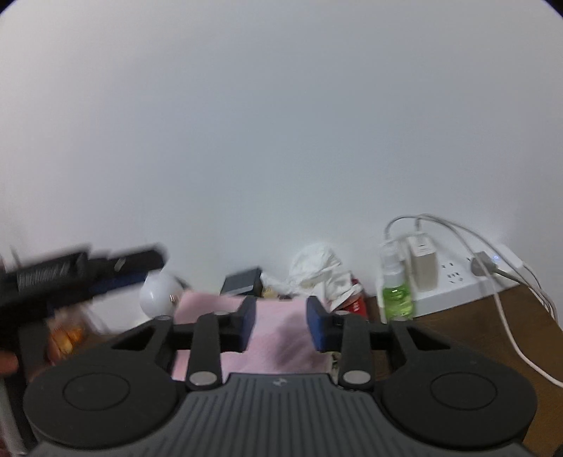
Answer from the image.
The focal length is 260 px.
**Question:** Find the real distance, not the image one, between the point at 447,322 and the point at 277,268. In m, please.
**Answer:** I get 0.241 m.

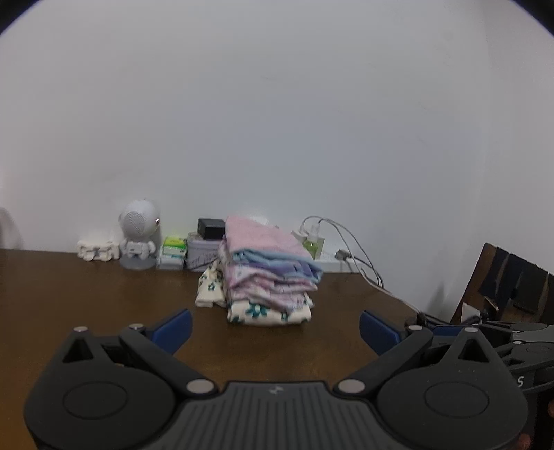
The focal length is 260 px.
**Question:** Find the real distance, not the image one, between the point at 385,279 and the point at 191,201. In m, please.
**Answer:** I get 0.659 m.

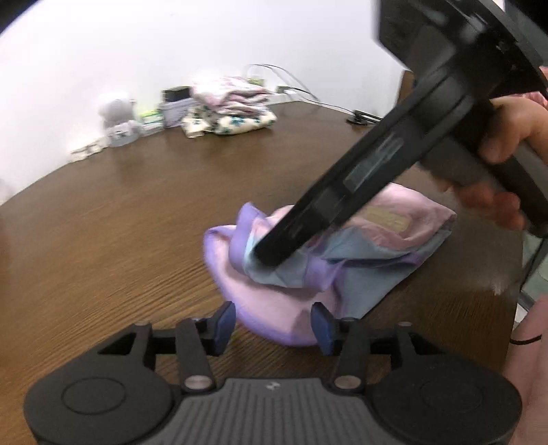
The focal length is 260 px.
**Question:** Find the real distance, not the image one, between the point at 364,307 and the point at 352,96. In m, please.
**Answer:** I get 1.094 m.

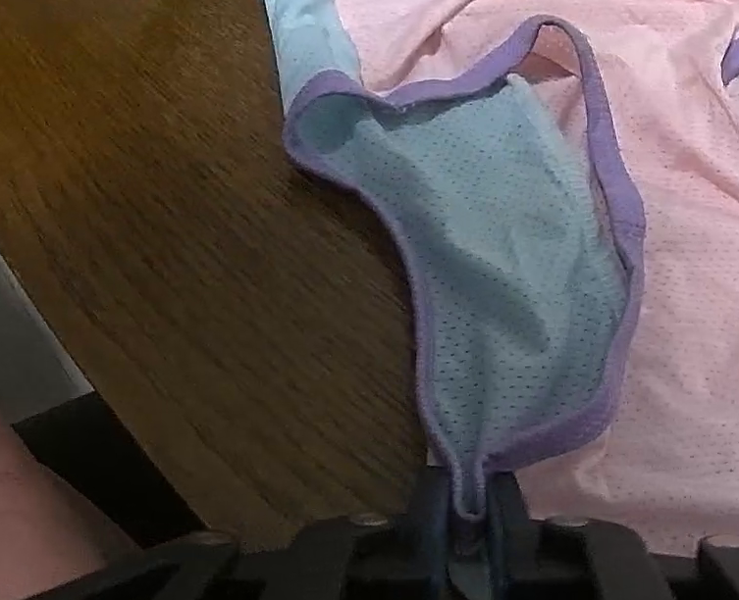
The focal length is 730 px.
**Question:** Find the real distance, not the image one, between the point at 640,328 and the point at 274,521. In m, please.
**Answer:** I get 0.111 m.

